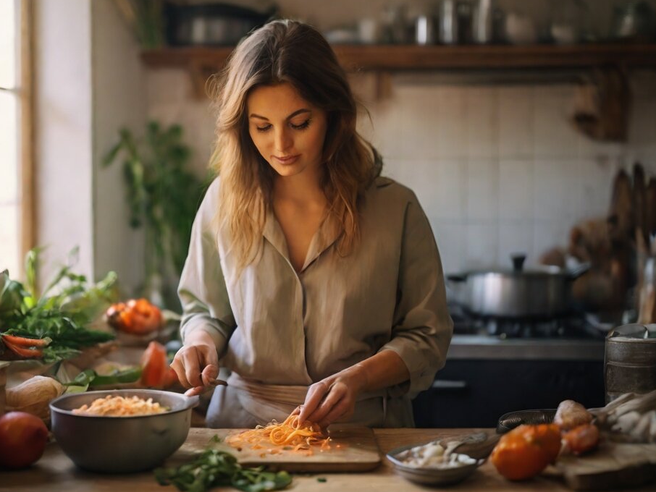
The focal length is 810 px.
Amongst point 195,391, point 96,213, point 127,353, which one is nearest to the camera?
point 195,391

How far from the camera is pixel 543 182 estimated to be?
3.38 metres

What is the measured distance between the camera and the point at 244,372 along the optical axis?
1742 millimetres

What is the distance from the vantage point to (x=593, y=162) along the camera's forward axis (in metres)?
3.37

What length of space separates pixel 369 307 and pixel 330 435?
0.98 ft

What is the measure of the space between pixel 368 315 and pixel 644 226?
1.97m

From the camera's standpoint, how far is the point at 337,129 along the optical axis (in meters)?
1.71

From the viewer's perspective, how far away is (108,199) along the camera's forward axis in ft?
9.82

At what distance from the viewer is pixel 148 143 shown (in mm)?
3387

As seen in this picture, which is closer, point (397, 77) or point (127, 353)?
point (127, 353)

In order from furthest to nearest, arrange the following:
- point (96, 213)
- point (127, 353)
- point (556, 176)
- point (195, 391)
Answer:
point (556, 176) → point (96, 213) → point (127, 353) → point (195, 391)

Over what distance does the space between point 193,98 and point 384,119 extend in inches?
32.4

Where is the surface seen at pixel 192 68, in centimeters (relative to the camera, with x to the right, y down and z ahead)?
(-56, -74, 334)

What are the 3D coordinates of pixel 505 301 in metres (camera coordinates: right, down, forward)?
(0.64, 0.20, 2.90)

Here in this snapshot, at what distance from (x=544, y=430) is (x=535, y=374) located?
1.55m

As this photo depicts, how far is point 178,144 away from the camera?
3457 mm

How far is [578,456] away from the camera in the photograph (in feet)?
4.29

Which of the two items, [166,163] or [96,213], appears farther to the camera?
[166,163]

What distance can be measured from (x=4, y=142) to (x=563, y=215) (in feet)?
7.19

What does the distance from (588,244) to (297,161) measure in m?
2.06

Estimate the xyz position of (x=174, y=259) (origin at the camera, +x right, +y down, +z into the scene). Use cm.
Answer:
(-63, 5, 329)

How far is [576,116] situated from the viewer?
3.34 metres

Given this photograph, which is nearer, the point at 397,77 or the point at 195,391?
the point at 195,391
